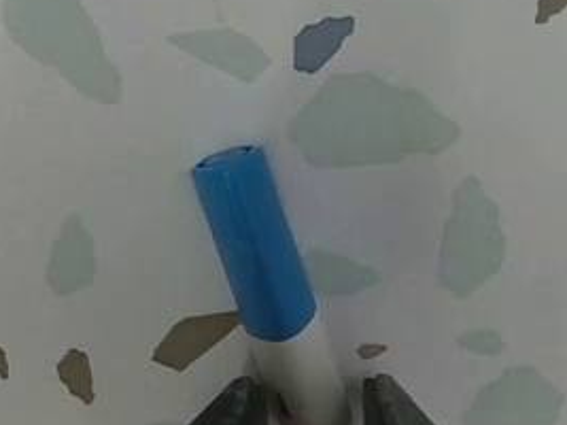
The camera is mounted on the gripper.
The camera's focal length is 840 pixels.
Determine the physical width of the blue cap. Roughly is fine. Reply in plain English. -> Close to 1 centimeter.
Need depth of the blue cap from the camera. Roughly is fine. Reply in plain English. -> The blue cap sits about 13 centimeters away.
